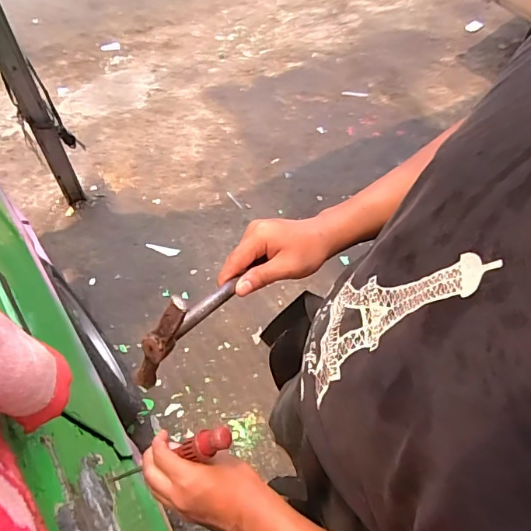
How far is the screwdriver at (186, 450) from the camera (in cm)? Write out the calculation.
Opposite edges: (115, 481), (225, 426)
Real size parallel to the image plane ≈ 13.2 cm
Size in pixels = sqrt((225 - 115)^2 + (481 - 426)^2) = 123 px
Focal length ≈ 460 px
Depth = focal length * real size / size in pixels = 460 * 13.2 / 123 = 49.4 cm
